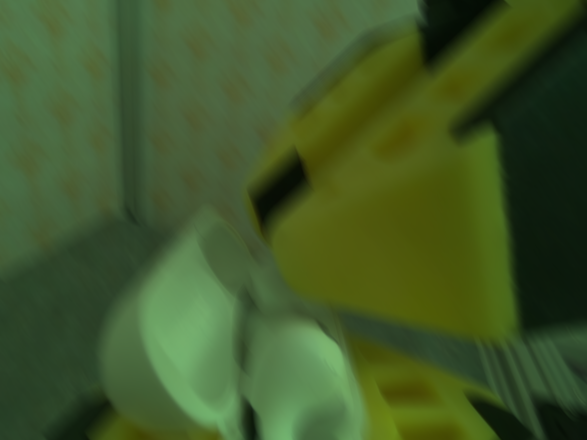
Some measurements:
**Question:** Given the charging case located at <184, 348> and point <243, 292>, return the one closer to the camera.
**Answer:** The charging case located at <184, 348> sits closer.

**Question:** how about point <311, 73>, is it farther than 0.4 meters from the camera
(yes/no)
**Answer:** Yes.

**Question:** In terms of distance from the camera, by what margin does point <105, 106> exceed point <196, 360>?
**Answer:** Around 0.569 meters deeper.

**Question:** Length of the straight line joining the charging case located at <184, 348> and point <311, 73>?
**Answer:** Roughly 0.587 meters in a straight line.

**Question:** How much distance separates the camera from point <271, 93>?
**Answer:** Looks like 0.614 meters.

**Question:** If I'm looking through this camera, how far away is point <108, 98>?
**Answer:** The camera is 0.636 meters from point <108, 98>.

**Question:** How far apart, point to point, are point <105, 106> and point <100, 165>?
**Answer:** Roughly 0.106 meters.

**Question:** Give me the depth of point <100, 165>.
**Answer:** Around 0.662 meters.

